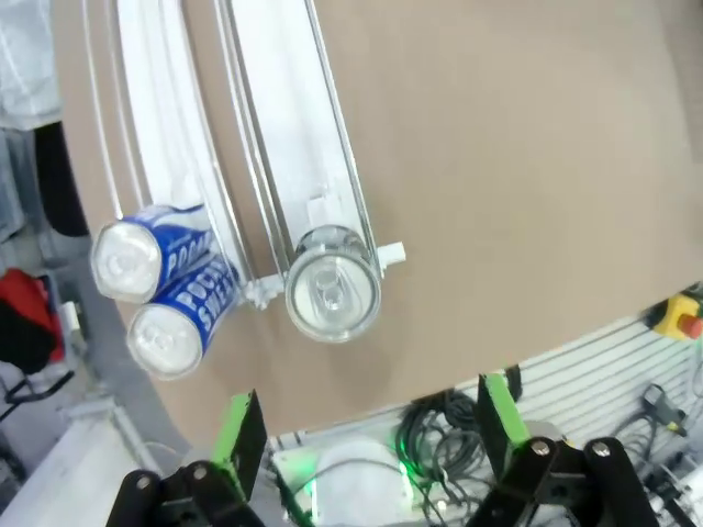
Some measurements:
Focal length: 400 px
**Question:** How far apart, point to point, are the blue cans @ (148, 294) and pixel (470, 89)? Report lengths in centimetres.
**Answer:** 32.2 centimetres

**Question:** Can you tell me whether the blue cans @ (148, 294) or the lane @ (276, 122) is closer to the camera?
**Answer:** The blue cans

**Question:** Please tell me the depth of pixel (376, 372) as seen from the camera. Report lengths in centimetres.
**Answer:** 40.4 centimetres

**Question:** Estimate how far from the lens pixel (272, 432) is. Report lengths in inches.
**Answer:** 16.3 inches

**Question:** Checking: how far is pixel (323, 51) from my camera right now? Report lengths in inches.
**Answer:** 12.2 inches

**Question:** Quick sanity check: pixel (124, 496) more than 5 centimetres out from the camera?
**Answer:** Yep

